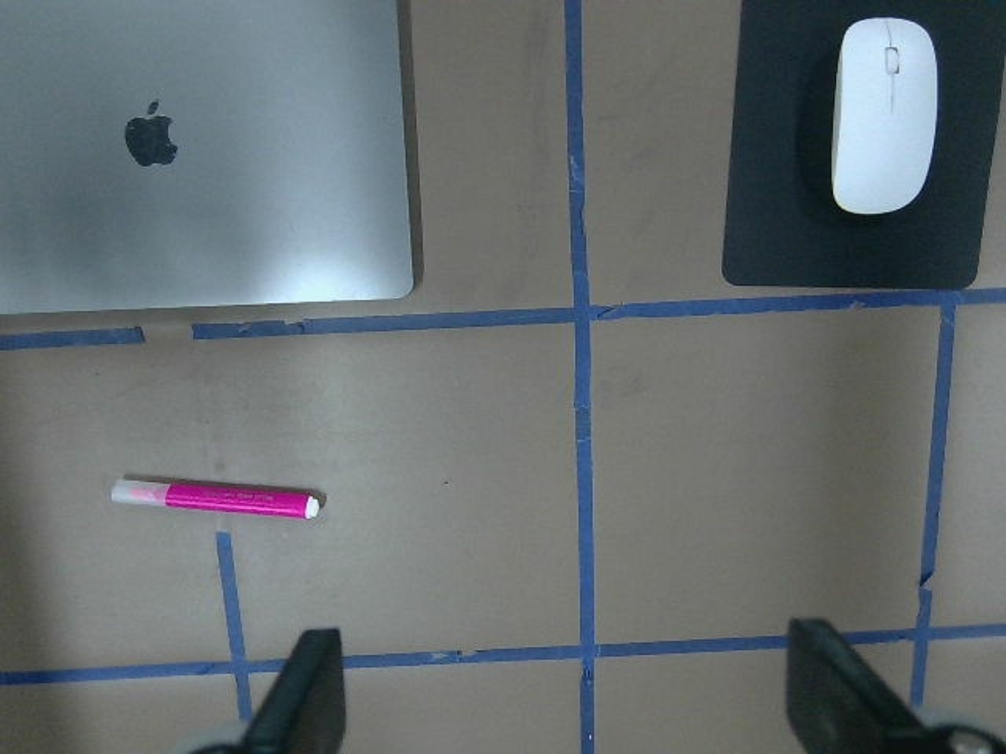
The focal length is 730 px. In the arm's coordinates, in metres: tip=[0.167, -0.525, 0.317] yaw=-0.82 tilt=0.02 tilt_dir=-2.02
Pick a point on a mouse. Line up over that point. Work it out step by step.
Mouse: at (885, 79)
Spot straight below the gripper: (522, 400)
Offset right in the image ≈ 0.214 m
Offset up in the image ≈ 0.189 m
Image right, in the arm's axes = (cos(yaw), sin(yaw)) = (cos(-0.82), sin(-0.82)) = (0.682, -0.731)
Image up, in the arm's axes = (-sin(yaw), cos(yaw)) = (0.731, 0.682)
Move = offset right × image right + offset up × image up = 0.214 × (0.682, -0.731) + 0.189 × (0.731, 0.682) = (0.284, -0.028) m
Target = tip + move = (0.167, -0.525) + (0.284, -0.028) = (0.451, -0.553) m
Distance to move = √(0.284² + (-0.028)²) = 0.285 m
Lined up to begin with (within 0.02 m)? 0.285 ≥ 0.02, so no
